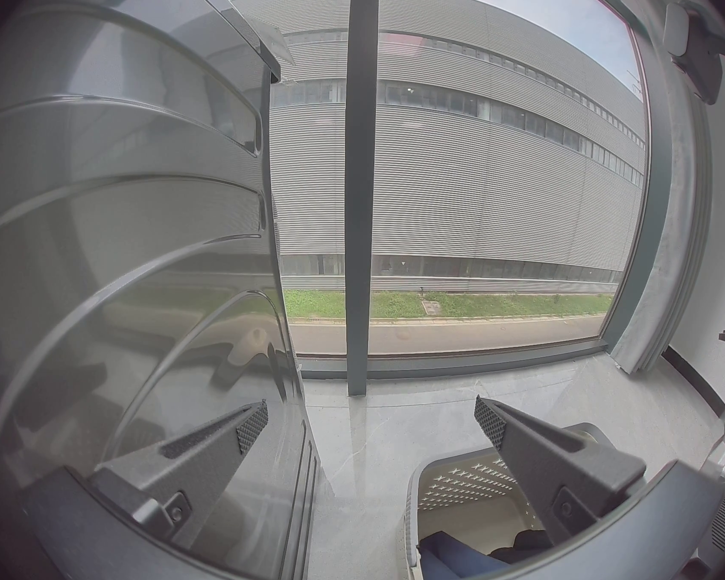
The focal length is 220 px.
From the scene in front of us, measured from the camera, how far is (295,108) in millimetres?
484

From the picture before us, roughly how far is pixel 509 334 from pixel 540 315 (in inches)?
6.89

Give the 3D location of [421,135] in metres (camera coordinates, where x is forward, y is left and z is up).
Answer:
(0.553, -0.169, 0.446)

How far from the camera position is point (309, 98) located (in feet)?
1.545

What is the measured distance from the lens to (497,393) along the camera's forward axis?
725 mm

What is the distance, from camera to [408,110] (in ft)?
1.710

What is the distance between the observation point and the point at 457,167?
1.937 ft

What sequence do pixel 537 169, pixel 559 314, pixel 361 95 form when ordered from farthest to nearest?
1. pixel 559 314
2. pixel 537 169
3. pixel 361 95

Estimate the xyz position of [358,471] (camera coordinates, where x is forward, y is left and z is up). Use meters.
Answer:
(0.499, 0.012, -0.494)

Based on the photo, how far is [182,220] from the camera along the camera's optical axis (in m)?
0.108

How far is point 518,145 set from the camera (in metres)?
0.547

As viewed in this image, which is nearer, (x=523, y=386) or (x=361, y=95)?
(x=361, y=95)

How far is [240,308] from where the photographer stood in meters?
0.183

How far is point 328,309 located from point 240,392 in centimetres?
58.0

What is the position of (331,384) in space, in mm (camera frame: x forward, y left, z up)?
(796, 116, -355)

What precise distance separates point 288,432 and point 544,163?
1.025 meters

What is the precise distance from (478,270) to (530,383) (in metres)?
0.550

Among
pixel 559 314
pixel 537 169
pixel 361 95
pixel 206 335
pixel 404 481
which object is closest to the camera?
pixel 206 335

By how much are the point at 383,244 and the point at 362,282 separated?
185 mm

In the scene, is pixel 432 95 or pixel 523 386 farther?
pixel 523 386

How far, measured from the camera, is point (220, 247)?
0.151m

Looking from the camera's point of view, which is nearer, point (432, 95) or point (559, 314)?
point (432, 95)

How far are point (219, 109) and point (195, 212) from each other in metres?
0.085
